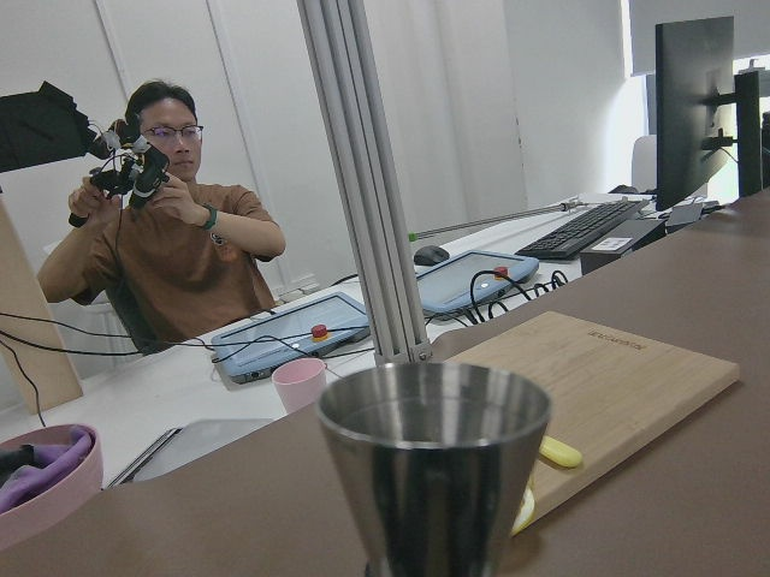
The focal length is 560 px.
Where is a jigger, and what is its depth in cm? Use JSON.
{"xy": [458, 459], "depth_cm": 12.5}
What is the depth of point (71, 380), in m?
1.04
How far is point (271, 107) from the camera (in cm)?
245.6
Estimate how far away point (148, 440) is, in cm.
84.5
